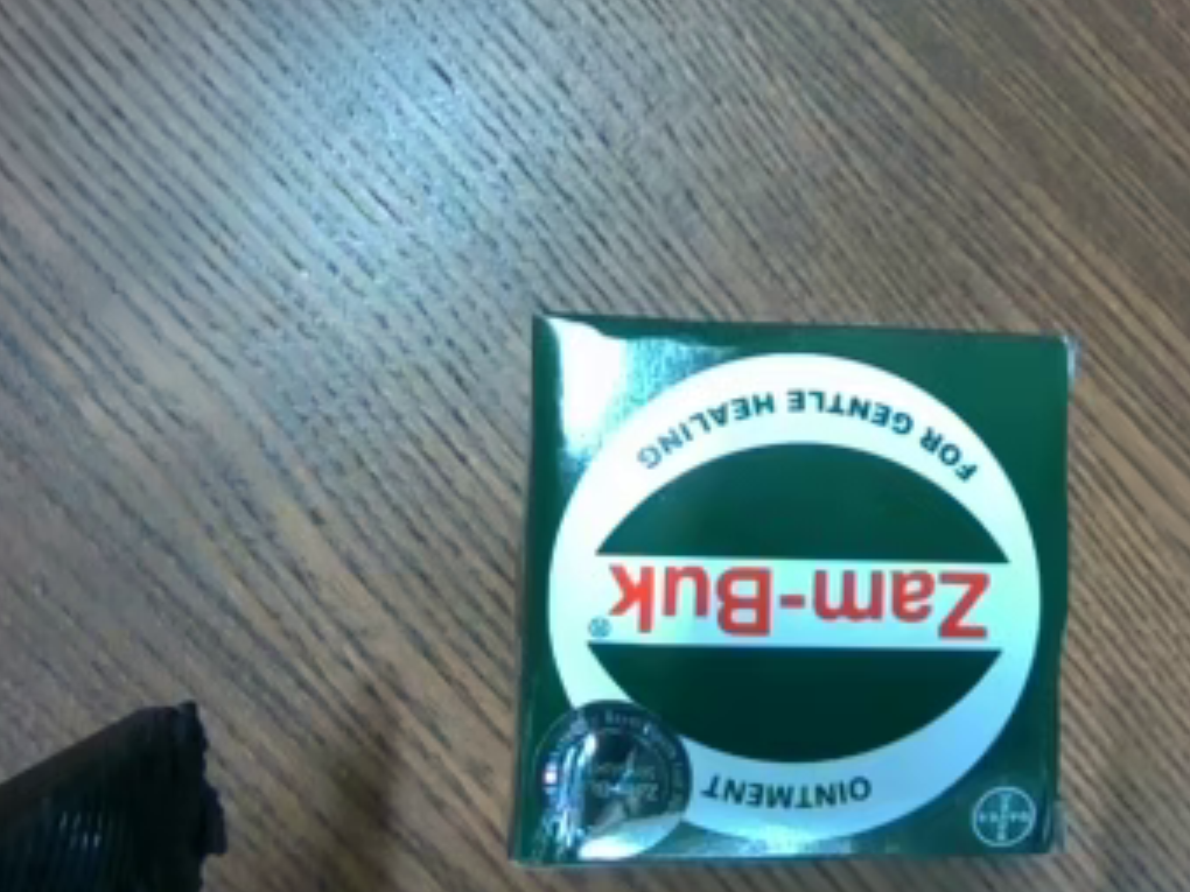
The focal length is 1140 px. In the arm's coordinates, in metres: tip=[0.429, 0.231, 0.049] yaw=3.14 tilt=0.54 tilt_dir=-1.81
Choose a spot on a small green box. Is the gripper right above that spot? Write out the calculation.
Small green box: pixel (803, 519)
Where the gripper would land: (713, 681)
Offset right in the picture ≈ 0.010 m
Offset up in the picture ≈ 0.018 m
Picture right, in the arm's axes = (cos(yaw), sin(yaw)) = (cos(3.14), sin(3.14)) = (-1.000, 0.002)
Picture up, in the arm's axes = (-sin(yaw), cos(yaw)) = (-0.002, -1.000)
Move = offset right × picture right + offset up × picture up = 0.010 × (-1.000, 0.002) + 0.018 × (-0.002, -1.000) = (-0.010, -0.018) m
Target = tip + move = (0.429, 0.231) + (-0.010, -0.018) = (0.419, 0.213) m
Distance to move = √((-0.010)² + (-0.018)²) = 0.021 m
Lined up (within 0.02 m)? 0.021 ≥ 0.02, so no
